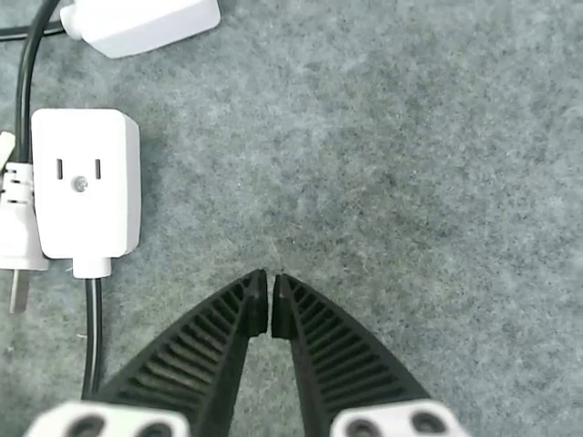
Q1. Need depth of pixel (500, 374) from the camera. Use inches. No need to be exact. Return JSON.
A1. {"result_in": 6}

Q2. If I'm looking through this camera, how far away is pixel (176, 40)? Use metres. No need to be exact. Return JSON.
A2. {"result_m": 0.16}

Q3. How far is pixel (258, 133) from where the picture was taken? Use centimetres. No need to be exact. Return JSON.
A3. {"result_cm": 17}

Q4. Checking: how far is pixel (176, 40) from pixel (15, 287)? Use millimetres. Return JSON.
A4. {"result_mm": 111}

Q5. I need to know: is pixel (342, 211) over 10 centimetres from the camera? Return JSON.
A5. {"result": true}

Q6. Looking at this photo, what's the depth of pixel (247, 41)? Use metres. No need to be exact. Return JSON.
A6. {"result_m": 0.17}

